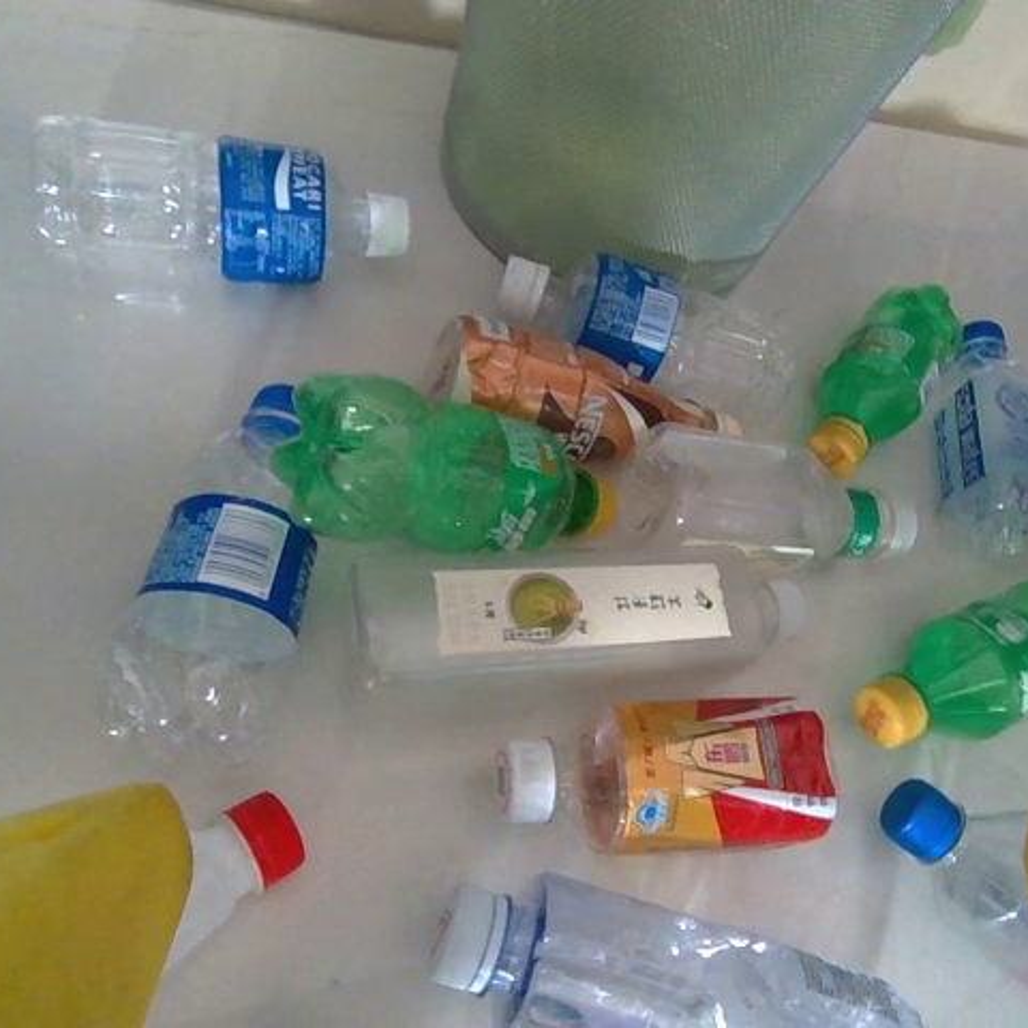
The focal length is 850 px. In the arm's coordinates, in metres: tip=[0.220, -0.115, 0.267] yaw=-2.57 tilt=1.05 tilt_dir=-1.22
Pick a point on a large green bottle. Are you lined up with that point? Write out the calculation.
Large green bottle: at (384, 461)
Spot straight below the gripper: (351, 970)
Gap right in the image ≈ -0.020 m, after correcting for the viewing angle (in raw pixels, the point is right of the landing spot)
Gap up in the image ≈ 0.153 m
Image right, in the arm's axes = (cos(yaw), sin(yaw)) = (cos(-2.57), sin(-2.57)) = (-0.841, -0.541)
Image up, in the arm's axes = (-sin(yaw), cos(yaw)) = (0.541, -0.841)
Move = gap right · image right + gap up · image up = -0.020 · (-0.841, -0.541) + 0.153 · (0.541, -0.841) = (0.100, -0.118) m
New position = tip + move = (0.220, -0.115) + (0.100, -0.118) = (0.320, -0.233) m
Length of the move = √(0.100² + (-0.118)²) = 0.155 m
Lined up (within 0.02 m)? 0.155 ≥ 0.02, so no
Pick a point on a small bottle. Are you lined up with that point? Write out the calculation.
Small bottle: at (1003, 493)
Spot straight below the gripper: (351, 970)
Gap right in the image ≈ 0.315 m
Gap up in the image ≈ 0.238 m
Image right, in the arm's axes = (cos(yaw), sin(yaw)) = (cos(-2.57), sin(-2.57)) = (-0.841, -0.541)
Image up, in the arm's axes = (-sin(yaw), cos(yaw)) = (0.541, -0.841)
Move = gap right · image right + gap up · image up = 0.315 · (-0.841, -0.541) + 0.238 · (0.541, -0.841) = (-0.136, -0.371) m
New position = tip + move = (0.220, -0.115) + (-0.136, -0.371) = (0.084, -0.486) m
Length of the move = √((-0.136)² + (-0.371)²) = 0.395 m
Lined up (within 0.02 m)? 0.395 ≥ 0.02, so no
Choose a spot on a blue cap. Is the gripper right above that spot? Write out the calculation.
Blue cap: at (921, 819)
Spot straight below the gripper: (351, 970)
Gap right in the image ≈ 0.227 m
Gap up in the image ≈ 0.059 m
Image right, in the arm's axes = (cos(yaw), sin(yaw)) = (cos(-2.57), sin(-2.57)) = (-0.841, -0.541)
Image up, in the arm's axes = (-sin(yaw), cos(yaw)) = (0.541, -0.841)
Move = gap right · image right + gap up · image up = 0.227 · (-0.841, -0.541) + 0.059 · (0.541, -0.841) = (-0.159, -0.172) m
New position = tip + move = (0.220, -0.115) + (-0.159, -0.172) = (0.061, -0.287) m
Length of the move = √((-0.159)² + (-0.172)²) = 0.234 m
Lined up (within 0.02 m)? 0.234 ≥ 0.02, so no
